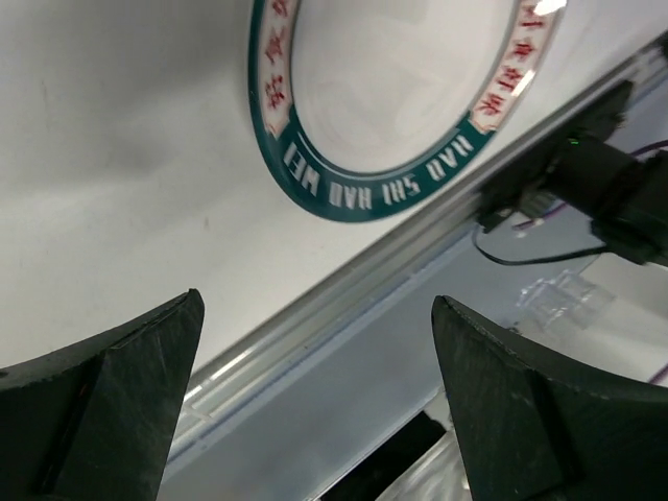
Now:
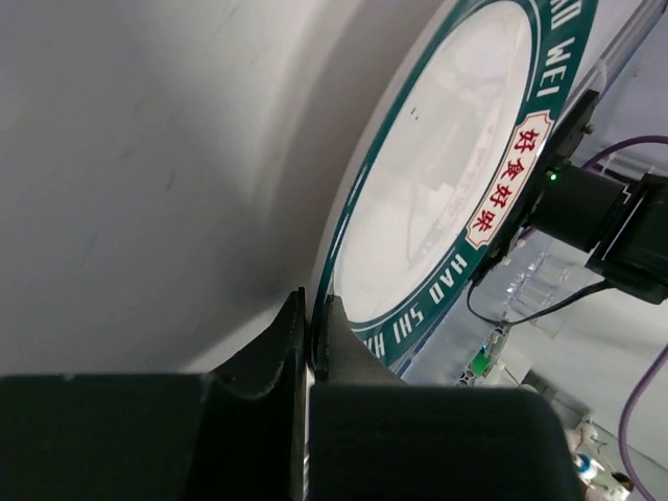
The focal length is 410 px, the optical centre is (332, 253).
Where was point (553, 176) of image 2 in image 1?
[574, 142]
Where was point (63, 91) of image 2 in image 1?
out of view
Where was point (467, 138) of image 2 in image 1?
[491, 35]
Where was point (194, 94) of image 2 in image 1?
out of view
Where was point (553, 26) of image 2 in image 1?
out of view
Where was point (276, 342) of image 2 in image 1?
on the gripper
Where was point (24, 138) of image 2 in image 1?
out of view
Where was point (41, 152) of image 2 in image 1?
out of view
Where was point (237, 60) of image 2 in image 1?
out of view
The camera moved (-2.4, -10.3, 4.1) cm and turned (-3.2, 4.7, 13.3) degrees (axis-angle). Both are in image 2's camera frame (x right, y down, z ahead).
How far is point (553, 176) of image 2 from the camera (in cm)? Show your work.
Same point in image 1: (574, 142)
Lens distortion: small
Without the rotation = (574, 142) rotated by (3.2, -4.7, -13.3) degrees = (502, 74)
Parallax in y = 74 − 176 = -102 px
Pixels from centre = 74 − 253 = -179 px
Depth = (focal length × move down − pixels from centre × move ahead) ÷ parallax = (410 × (-10.3) − (-179) × 4.1) ÷ (-102) = (-4223 − (-733.9)) ÷ (-102) = -3489.1 ÷ (-102) = 34.2 cm
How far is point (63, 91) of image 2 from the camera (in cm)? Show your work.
Same point in image 1: out of view, so can't triangulate
Depth by eye ≈ 6.7 cm
